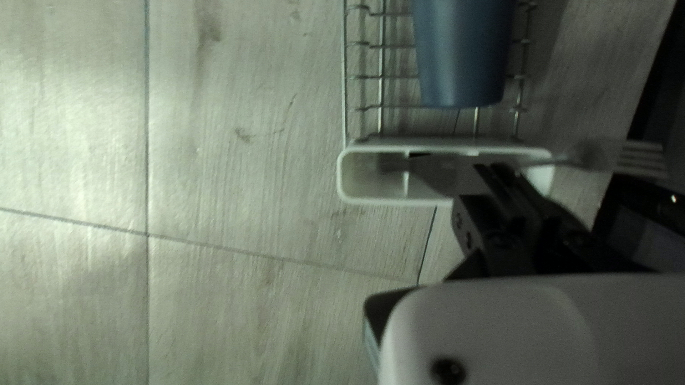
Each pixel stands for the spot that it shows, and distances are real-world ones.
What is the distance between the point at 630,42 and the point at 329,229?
1.068 feet

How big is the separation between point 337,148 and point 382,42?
0.107 m

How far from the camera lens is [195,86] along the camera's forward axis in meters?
0.379

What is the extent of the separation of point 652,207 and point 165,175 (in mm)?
523

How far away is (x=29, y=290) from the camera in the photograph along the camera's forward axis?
46.8cm

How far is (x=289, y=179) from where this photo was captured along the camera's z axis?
1.311 feet

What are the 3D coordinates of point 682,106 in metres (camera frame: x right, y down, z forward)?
(0.339, -0.082, 0.377)

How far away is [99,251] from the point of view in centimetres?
44.4

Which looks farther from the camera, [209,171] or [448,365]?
[209,171]

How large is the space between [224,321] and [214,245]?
0.323 feet

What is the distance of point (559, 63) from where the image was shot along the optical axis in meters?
0.346

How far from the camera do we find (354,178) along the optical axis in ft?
0.993

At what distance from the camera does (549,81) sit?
13.83 inches

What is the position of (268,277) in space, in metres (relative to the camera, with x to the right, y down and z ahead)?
(-0.079, 0.100, 0.437)

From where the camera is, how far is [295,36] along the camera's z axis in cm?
35.7

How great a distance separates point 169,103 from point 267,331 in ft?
0.914

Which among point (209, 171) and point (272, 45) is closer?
point (272, 45)

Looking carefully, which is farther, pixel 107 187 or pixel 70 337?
pixel 70 337

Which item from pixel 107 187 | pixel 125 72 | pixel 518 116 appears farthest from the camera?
pixel 107 187

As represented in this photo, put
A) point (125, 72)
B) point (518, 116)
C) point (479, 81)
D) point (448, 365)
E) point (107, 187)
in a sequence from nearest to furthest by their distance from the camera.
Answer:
point (448, 365), point (479, 81), point (518, 116), point (125, 72), point (107, 187)

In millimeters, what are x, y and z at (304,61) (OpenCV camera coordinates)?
(-32, -121, 364)

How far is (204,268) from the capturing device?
0.439 metres

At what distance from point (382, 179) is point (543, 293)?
0.234 m
